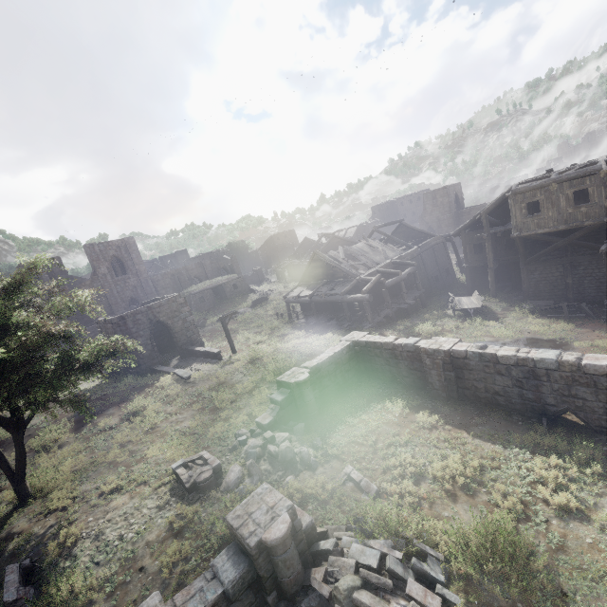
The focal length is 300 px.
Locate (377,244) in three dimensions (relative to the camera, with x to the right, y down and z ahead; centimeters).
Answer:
(785, -625, 3200)

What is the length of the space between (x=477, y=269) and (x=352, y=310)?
13.3 m

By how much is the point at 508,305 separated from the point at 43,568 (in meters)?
28.8

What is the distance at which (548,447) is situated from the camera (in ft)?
32.5

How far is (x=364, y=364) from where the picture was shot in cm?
1695

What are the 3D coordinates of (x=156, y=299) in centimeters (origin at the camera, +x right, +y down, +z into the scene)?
(-1435, -42, 2953)

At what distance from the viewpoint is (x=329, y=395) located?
1555 centimetres

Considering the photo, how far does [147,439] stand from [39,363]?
6.33 m

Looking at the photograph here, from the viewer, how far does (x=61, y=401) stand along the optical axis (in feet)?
38.4

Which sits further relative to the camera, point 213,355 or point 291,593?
point 213,355

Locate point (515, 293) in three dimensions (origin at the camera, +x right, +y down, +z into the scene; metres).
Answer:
(18.54, -0.87, 26.55)

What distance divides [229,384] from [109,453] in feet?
21.8

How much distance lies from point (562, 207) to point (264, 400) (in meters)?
21.8

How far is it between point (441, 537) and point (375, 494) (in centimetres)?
183

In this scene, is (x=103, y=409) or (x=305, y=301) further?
(x=305, y=301)

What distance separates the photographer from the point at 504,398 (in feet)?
39.2

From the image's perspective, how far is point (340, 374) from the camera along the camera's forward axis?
52.9 feet

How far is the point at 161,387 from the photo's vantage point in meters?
19.2

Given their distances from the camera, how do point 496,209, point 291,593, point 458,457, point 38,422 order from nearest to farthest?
point 291,593
point 458,457
point 38,422
point 496,209

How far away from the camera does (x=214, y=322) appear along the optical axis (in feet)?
118

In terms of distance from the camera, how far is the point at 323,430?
1292 cm

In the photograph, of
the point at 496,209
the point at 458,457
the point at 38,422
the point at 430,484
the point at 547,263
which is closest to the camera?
the point at 430,484

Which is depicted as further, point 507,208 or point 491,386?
point 507,208
